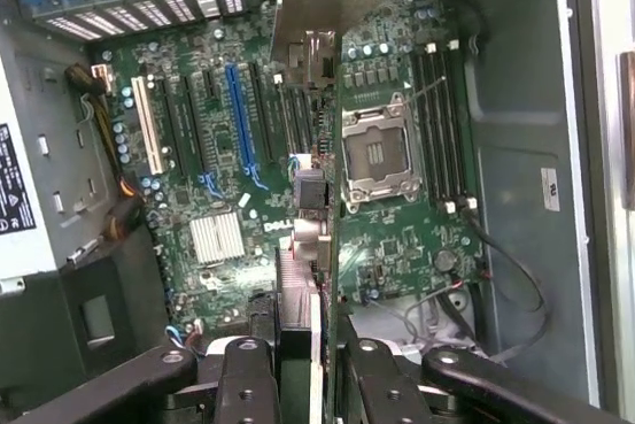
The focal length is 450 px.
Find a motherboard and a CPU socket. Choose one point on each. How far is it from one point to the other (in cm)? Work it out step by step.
Motherboard: at (216, 137), depth ~ 41.0 cm
CPU socket: at (379, 143), depth ~ 41.3 cm
Offset across the image ~ 14.8 cm
Depth offset = 41.3 - 41.0 = 0.3 cm
Distance = sqrt(offset across the image**2 + depth offset**2) = sqrt(14.8**2 + 0.3**2) = 14.8 cm
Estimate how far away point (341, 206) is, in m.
0.419
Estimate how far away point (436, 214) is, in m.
0.427
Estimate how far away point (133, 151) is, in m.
0.408
